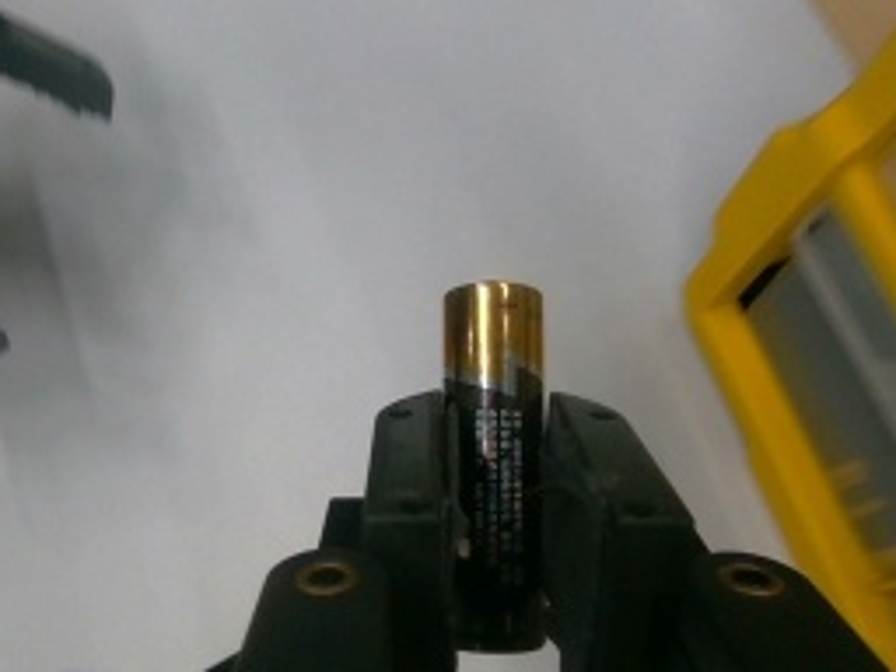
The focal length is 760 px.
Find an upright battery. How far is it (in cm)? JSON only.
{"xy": [491, 474], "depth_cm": 9.6}
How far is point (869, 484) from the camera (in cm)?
26.5
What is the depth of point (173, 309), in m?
0.332
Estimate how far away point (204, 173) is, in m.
0.352
